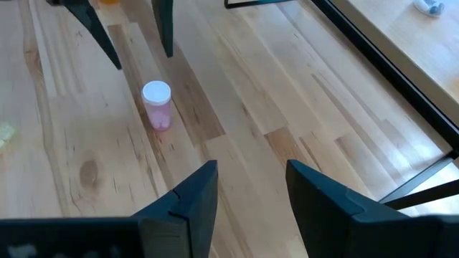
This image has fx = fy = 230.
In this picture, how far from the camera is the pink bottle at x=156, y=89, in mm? 228mm
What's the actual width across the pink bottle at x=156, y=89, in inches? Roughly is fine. 1in
